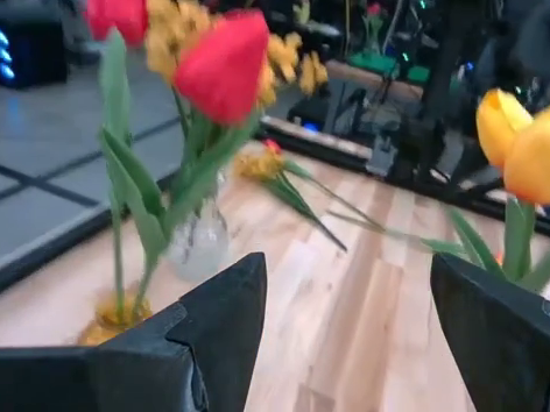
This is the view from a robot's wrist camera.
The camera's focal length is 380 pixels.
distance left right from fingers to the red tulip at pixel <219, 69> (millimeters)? Maybe 47 millimeters left.
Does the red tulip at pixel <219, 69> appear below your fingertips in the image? No.
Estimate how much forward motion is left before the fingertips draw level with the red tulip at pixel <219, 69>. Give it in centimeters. Approx. 5.6 centimeters.
